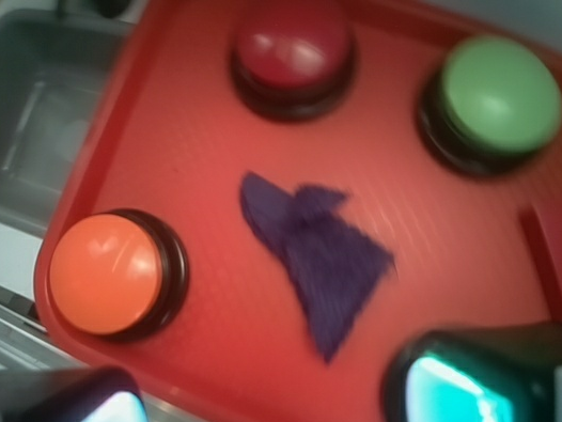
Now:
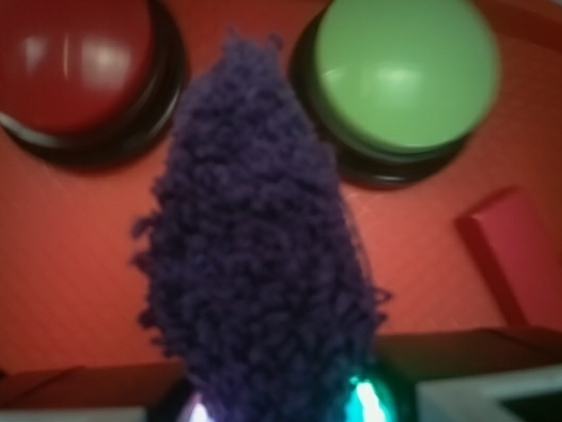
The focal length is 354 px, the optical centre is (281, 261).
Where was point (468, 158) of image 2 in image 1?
[537, 175]
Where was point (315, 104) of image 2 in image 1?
[443, 109]
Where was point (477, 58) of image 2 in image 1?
[552, 103]
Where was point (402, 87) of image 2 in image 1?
[501, 109]
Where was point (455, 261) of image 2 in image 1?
[515, 243]
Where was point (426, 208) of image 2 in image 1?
[500, 201]
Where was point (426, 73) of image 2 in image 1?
[518, 104]
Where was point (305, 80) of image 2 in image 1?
[439, 95]
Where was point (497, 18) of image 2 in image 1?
out of view
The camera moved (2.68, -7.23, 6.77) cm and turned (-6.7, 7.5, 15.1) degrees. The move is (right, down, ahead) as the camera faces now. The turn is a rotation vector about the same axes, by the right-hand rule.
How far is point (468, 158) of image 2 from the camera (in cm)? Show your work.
In image 1: (537, 175)
Lens distortion: too large to triangulate
Depth by eye ≈ 16.3 cm
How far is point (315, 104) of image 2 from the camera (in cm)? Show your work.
In image 1: (443, 109)
Lens distortion: too large to triangulate
Depth by eye ≈ 13.1 cm
